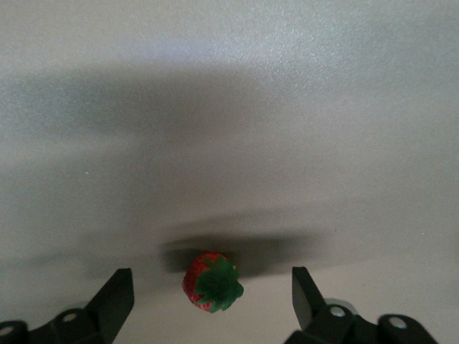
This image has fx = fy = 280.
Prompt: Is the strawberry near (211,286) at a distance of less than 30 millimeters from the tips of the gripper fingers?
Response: yes

